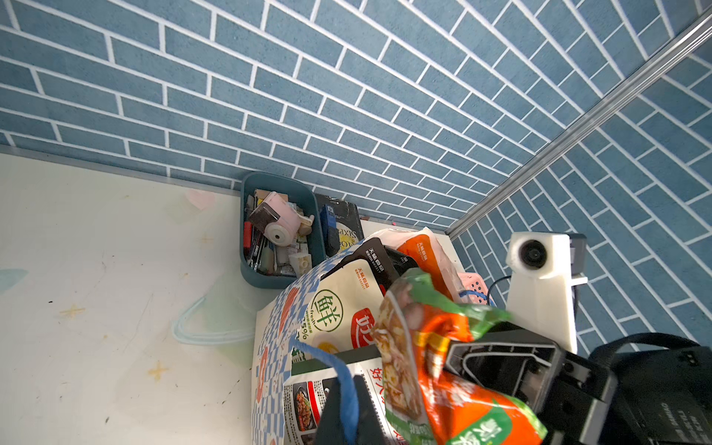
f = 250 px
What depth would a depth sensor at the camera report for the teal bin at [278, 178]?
approximately 22.4 inches
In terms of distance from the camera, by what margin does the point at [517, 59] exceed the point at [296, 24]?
approximately 4.7 inches
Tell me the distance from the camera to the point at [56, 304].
approximately 13.2 inches
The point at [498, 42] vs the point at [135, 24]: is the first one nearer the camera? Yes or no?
no
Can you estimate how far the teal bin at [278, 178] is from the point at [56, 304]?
approximately 15.4 inches
